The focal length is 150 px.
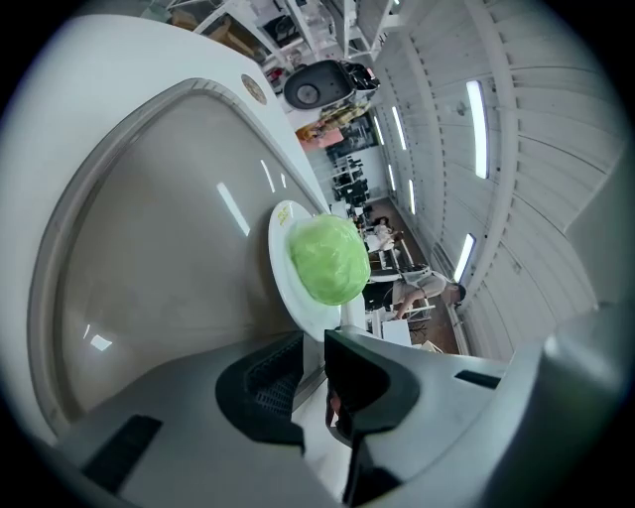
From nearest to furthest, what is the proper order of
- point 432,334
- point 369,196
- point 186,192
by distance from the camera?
point 186,192 → point 432,334 → point 369,196

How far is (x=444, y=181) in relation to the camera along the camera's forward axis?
2693 millimetres

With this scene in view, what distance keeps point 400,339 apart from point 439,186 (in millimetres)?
3893

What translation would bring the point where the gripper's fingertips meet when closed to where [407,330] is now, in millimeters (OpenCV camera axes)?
(867, 672, 1119)

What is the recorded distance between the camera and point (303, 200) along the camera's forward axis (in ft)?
0.73

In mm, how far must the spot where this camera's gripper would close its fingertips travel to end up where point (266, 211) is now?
111

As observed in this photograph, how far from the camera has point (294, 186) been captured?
200mm

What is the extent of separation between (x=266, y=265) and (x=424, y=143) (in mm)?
4921

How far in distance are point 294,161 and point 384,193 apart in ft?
19.36

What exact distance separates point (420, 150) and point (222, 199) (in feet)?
17.22

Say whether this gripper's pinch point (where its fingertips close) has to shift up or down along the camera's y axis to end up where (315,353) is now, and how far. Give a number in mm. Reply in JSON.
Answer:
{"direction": "down", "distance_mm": 61}

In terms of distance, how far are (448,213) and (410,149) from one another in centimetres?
255.1

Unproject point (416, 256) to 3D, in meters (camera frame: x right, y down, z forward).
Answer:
(3.088, 0.023, 4.150)

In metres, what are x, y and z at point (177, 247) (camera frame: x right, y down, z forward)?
(-0.067, -0.004, 0.057)

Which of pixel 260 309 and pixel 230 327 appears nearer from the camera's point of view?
pixel 230 327

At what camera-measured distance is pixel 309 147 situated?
1582 mm

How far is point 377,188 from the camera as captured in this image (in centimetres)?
506.8

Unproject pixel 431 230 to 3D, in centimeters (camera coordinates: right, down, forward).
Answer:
(361.5, -79.2, 403.2)

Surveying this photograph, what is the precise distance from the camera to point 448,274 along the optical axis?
10.216ft

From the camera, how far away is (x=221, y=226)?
85 millimetres

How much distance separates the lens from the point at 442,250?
3.53 metres

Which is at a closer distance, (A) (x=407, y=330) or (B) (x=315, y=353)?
(B) (x=315, y=353)

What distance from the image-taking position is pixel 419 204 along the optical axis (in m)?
4.50

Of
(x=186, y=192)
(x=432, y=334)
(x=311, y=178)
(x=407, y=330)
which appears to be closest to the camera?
(x=186, y=192)

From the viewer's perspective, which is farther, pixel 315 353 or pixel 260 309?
pixel 315 353

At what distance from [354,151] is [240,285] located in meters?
6.30

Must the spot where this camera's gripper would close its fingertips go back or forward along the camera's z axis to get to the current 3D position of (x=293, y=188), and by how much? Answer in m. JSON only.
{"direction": "forward", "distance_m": 0.086}
